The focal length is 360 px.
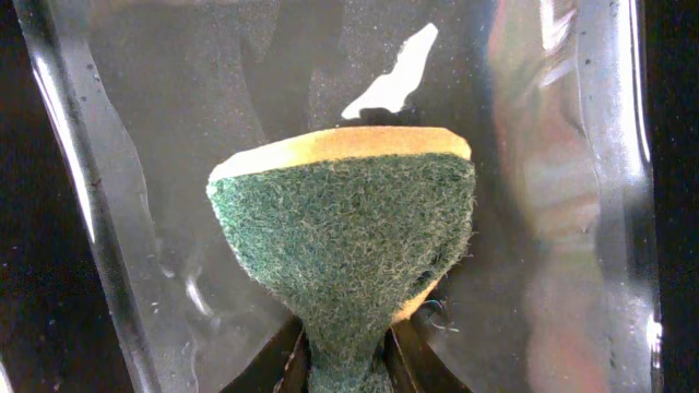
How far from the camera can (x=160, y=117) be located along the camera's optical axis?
0.108 meters

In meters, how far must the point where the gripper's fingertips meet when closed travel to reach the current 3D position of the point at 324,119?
0.058

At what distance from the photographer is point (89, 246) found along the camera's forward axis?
0.116 metres

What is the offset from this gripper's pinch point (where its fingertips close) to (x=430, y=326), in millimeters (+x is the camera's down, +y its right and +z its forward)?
(7, 27, 16)

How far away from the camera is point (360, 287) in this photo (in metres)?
0.081

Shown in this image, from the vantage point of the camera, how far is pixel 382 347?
0.085m

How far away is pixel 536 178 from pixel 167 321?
0.127 metres

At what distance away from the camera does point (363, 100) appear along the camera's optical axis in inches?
3.99

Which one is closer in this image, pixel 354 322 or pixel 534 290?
pixel 354 322

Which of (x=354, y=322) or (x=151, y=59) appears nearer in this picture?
(x=354, y=322)

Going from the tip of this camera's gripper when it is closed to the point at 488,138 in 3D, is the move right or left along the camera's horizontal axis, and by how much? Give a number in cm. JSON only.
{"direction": "right", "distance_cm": 4.0}

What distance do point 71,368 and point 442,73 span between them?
0.465 feet

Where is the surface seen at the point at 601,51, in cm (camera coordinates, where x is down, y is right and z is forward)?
(-3.8, 6.8, 9.4)

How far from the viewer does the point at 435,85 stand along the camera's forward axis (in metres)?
0.099

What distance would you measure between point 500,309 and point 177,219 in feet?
0.346

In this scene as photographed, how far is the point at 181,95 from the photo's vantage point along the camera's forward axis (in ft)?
0.350

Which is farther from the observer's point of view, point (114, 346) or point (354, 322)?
point (114, 346)

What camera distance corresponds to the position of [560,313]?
0.107m

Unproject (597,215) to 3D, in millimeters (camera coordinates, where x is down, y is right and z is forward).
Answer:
(6, 72, 101)

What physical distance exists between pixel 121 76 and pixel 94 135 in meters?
0.021

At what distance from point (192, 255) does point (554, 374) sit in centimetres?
12.1

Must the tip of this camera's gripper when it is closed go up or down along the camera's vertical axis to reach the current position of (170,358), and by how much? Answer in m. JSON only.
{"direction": "down", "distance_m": 0.022}

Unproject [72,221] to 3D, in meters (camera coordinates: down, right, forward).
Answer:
(0.008, -0.088, 0.113)

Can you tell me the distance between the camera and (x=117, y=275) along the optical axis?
120 mm

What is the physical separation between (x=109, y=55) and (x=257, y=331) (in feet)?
0.322
